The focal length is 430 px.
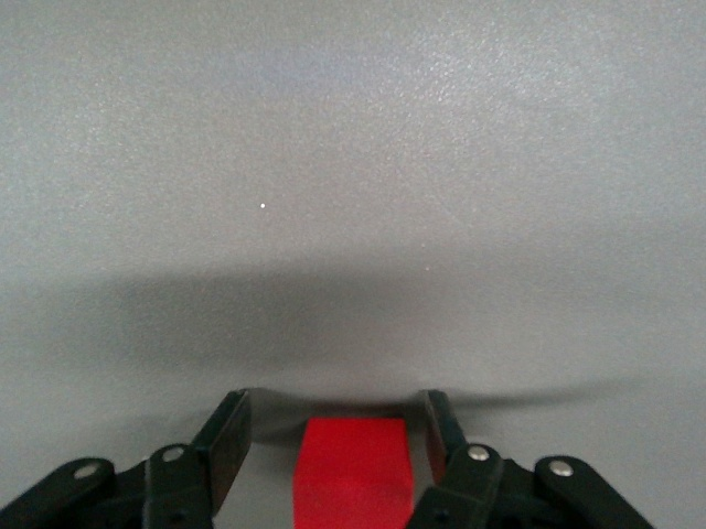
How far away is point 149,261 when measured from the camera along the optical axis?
0.148 metres

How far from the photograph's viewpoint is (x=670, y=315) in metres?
0.150

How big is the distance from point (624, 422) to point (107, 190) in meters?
0.202

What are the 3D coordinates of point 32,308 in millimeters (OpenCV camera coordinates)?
(-115, 15, 150)

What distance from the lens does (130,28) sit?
137 millimetres

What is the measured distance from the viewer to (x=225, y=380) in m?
0.154

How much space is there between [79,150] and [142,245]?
38mm

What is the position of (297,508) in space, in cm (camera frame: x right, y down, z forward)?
(-1.6, 6.7, 11.8)

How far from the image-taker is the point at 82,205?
14.5 cm

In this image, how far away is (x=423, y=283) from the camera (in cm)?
14.9

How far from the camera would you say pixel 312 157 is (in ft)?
0.468

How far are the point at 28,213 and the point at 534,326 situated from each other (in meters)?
0.181

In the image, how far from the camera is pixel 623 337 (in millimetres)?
151

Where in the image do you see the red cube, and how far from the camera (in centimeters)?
[353, 472], 12.1 centimeters

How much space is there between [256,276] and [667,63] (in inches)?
6.05
